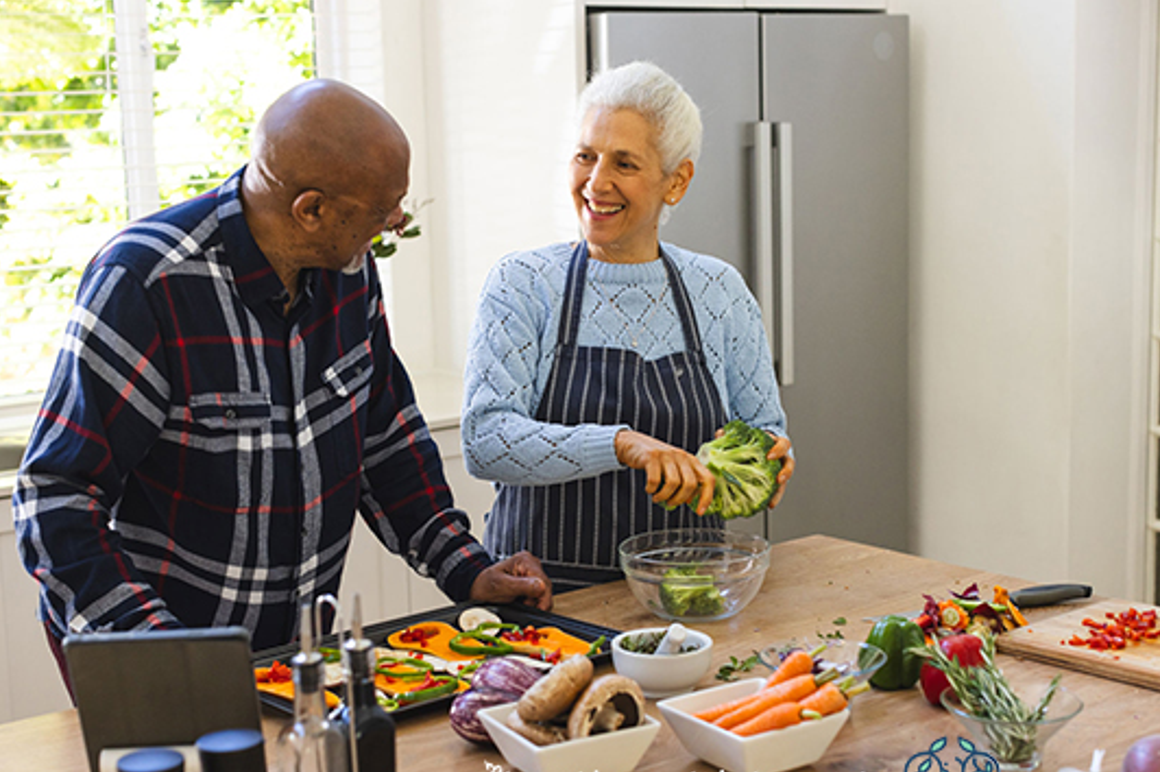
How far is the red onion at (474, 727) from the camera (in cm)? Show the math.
Edge pixels: (491, 689), (463, 739)
Physical size ~ 6.2 cm
Apparent size = sqrt((491 - 463)**2 + (739 - 689)**2) = 57 px
Focal length ~ 1310 px
Depth = focal length * physical size / apparent size = 1310 * 6.2 / 57 = 142.5 cm
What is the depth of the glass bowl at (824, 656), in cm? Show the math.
Edge pixels: (760, 652), (882, 666)
Physical size ~ 14.9 cm
Apparent size = sqrt((882 - 760)**2 + (666 - 652)**2) = 123 px
Depth = focal length * physical size / apparent size = 1310 * 14.9 / 123 = 158.7 cm
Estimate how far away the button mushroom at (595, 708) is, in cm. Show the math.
Edge pixels: (569, 713), (645, 713)
Physical size ~ 7.8 cm
Apparent size = 645 - 569 = 76 px
Depth = focal length * physical size / apparent size = 1310 * 7.8 / 76 = 134.4 cm
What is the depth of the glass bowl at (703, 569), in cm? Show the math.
Edge pixels: (620, 565), (769, 565)
Physical size ~ 21.3 cm
Apparent size = 769 - 620 = 149 px
Depth = focal length * physical size / apparent size = 1310 * 21.3 / 149 = 187.3 cm
